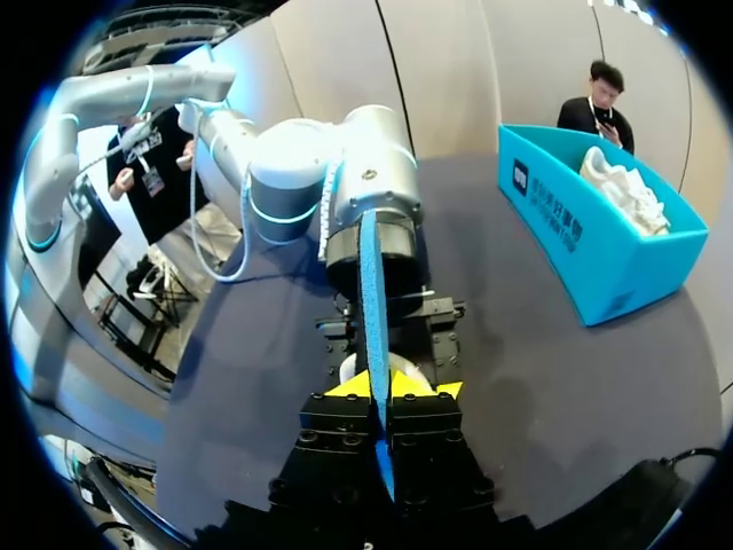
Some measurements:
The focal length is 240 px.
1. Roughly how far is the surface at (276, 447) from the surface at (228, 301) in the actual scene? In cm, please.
My estimate is 29.5 centimetres.
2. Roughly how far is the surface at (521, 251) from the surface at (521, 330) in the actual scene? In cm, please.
My estimate is 13.9 centimetres.
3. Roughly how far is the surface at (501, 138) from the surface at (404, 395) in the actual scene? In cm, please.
My estimate is 48.0 centimetres.
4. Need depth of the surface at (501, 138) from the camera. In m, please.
Its depth is about 0.367 metres.
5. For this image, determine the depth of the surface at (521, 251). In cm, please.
32.3 centimetres.
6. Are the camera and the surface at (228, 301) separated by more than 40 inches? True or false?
False.
